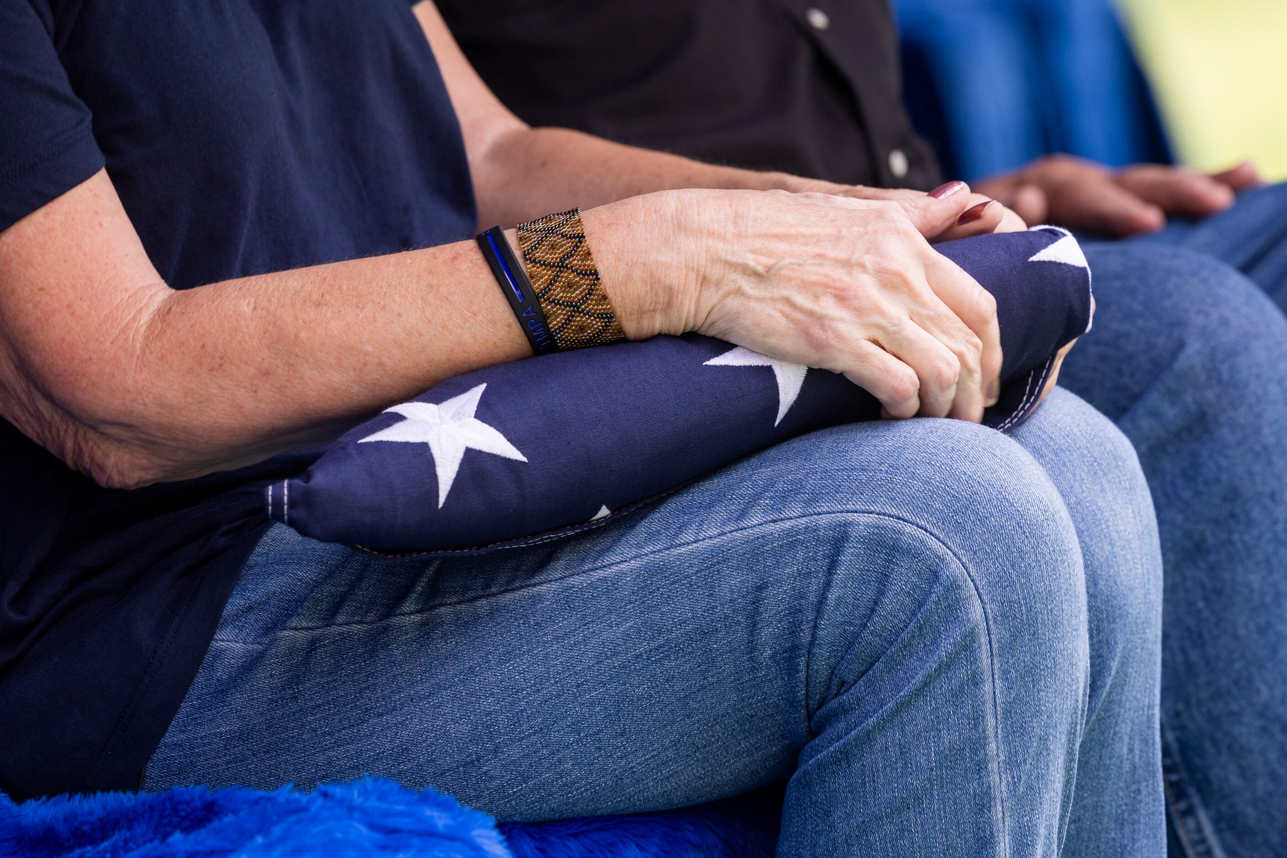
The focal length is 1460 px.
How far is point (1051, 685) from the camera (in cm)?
65.5
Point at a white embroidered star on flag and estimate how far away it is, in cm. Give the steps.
Position in the image: (447, 434)
Edge pixels: (358, 442), (525, 457)
Apparent size = √((525 - 358)² + (457 - 442)²) = 168 px
Real size ≈ 7.3 cm
Depth = focal length · real size / apparent size = 1460 · 7.3 / 168 = 63.4 cm
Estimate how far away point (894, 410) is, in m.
0.722
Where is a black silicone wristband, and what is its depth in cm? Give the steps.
Position in the image: (517, 289)
Edge pixels: (487, 230), (550, 352)
Apparent size = √((550 - 487)² + (352 - 230)²) = 137 px
Real size ≈ 6.5 cm
Depth = focal length · real size / apparent size = 1460 · 6.5 / 137 = 69.3 cm
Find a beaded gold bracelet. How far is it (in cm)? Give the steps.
Position in the image: (568, 282)
Edge pixels: (541, 218), (595, 345)
Apparent size = √((595 - 541)² + (345 - 218)²) = 138 px
Real size ≈ 6.6 cm
Depth = focal length · real size / apparent size = 1460 · 6.6 / 138 = 69.8 cm
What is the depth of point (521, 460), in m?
0.639
